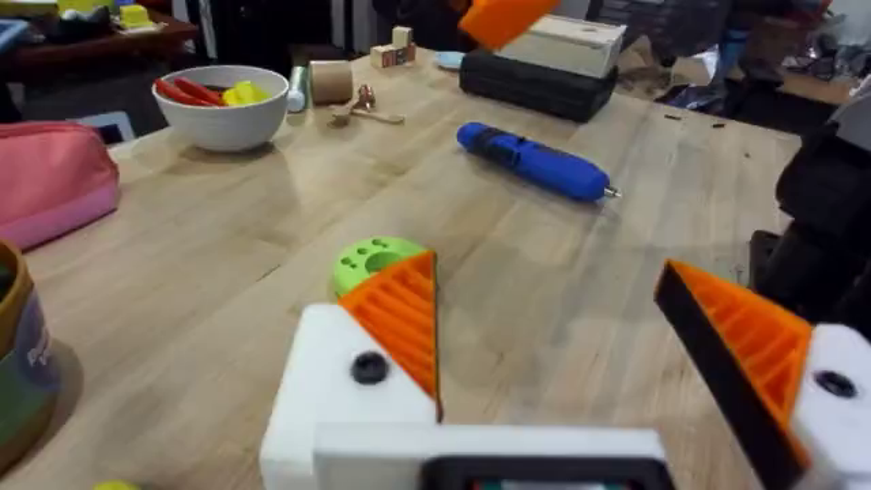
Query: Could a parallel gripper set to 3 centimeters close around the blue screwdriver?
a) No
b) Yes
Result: a
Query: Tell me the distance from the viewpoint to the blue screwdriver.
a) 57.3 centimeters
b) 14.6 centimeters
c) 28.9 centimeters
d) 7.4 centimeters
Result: a
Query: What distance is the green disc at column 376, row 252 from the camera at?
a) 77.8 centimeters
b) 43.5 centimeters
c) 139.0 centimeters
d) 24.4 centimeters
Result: b
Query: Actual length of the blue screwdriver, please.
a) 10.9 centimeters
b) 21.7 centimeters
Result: b
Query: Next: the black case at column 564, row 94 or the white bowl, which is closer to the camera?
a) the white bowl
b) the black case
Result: a
